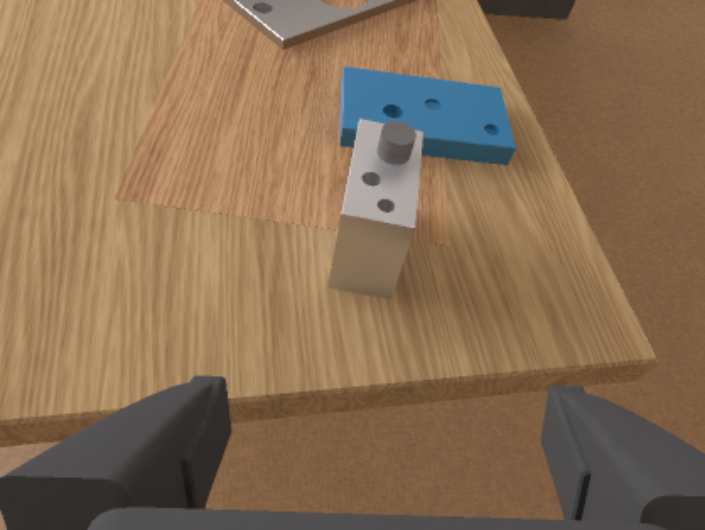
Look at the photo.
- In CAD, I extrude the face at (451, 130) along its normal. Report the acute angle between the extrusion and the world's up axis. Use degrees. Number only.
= 1
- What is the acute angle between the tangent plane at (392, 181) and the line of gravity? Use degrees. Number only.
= 90
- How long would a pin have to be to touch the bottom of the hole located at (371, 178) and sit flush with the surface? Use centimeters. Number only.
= 0.9
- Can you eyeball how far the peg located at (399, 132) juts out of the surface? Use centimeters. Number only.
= 1.5
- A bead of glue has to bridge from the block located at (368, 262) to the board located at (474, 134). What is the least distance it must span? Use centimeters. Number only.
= 4.9
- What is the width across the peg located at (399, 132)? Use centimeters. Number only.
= 1.9
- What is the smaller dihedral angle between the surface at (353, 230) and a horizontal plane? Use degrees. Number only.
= 90
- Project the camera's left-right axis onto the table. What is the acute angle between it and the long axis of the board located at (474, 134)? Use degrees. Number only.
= 0
